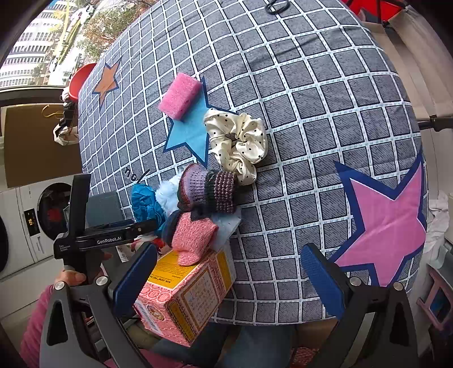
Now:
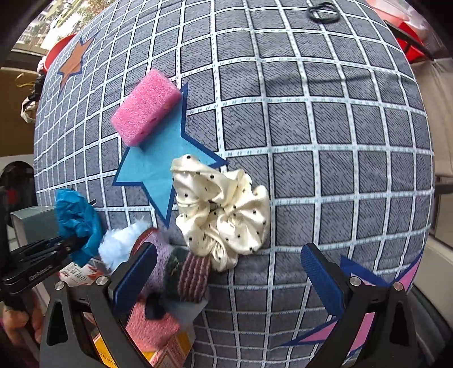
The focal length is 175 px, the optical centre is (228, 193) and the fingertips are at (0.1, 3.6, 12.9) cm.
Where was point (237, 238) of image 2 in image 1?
[249, 150]
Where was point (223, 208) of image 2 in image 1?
[238, 137]
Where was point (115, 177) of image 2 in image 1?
[164, 146]
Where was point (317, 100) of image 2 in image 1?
[284, 64]
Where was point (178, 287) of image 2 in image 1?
[214, 189]
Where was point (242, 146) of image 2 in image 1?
[243, 102]
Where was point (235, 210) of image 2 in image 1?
[243, 132]
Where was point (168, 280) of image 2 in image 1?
[207, 188]
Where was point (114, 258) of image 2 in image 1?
[168, 194]
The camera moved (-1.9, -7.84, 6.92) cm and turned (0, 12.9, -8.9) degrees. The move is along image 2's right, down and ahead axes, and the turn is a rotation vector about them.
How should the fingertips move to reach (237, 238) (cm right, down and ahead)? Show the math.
Match in image 1: (249, 150)
Lens distortion: small
With the camera's turn undone = (249, 150) rotated by (0, -12.9, 8.9) degrees = (216, 151)
Parallax in y = 151 - 238 = -87 px
Pixels from centre = 151 - 193 = -42 px
Depth = (focal length * move down - pixels from centre * move ahead) / parallax = (175 * (-7.84) - (-42) * 6.92) / (-87) = (-1372 - (-290.64)) / (-87) = -1081.36 / (-87) = 12.4 cm
Right of the camera = (x - centre x) * depth / focal length = (237 - 228) * 12.4 / 175 = 0.6 cm
Down from the camera = (y - centre y) * depth / focal length = (238 - 193) * 12.4 / 175 = 3.2 cm
Offset = (right, down, depth) - fingertips = (0.6, 3.2, 12.4) - (0.1, 3.6, 12.9) = (0.5, -0.4, -0.5) cm
Would closing now pinch that exact spot? yes
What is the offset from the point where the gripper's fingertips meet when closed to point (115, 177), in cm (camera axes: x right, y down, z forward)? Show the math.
Match in image 1: (164, 146)
Lens distortion: too large to triangulate
Depth ≈ 16.8 cm
Right of the camera ≈ -12.9 cm
Down from the camera ≈ -1.8 cm
Offset = (right, down, depth) - fingertips = (-12.9, -1.8, 16.8) - (0.1, 3.6, 12.9) = (-13.0, -5.4, 3.9) cm
Would closing now pinch that exact spot? no
